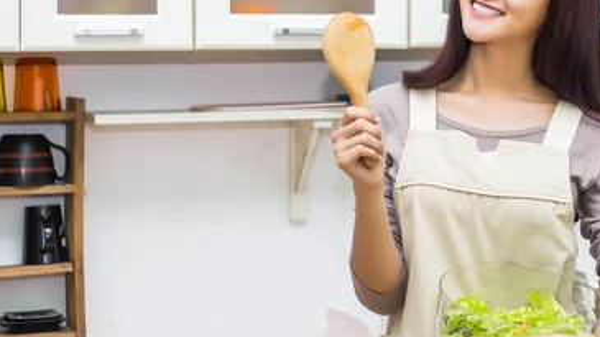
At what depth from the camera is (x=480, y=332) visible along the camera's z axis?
56.2 inches

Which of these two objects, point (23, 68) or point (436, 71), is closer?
point (436, 71)

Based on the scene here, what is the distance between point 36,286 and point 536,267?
47.0 inches

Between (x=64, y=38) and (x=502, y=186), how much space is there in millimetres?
845

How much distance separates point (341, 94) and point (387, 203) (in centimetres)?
84

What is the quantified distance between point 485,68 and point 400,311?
1.13 ft

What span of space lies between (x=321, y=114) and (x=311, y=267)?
400mm

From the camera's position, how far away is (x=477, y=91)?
1.67 m

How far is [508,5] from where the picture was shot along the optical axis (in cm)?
159

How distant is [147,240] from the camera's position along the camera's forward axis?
2475 mm

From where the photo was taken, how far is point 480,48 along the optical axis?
1657 millimetres

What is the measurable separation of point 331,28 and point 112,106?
3.37 feet

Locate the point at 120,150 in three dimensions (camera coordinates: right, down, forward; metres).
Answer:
(-0.35, -0.04, 2.45)

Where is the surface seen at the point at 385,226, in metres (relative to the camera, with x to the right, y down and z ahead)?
(0.10, 0.07, 1.52)

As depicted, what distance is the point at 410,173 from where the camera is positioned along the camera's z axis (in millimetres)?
1617

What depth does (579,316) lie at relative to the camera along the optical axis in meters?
1.47

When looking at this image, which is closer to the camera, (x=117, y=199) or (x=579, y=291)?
(x=579, y=291)

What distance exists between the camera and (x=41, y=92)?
91.2 inches

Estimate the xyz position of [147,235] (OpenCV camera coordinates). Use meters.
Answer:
(-0.30, 0.13, 2.47)

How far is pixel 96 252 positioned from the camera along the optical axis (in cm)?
245
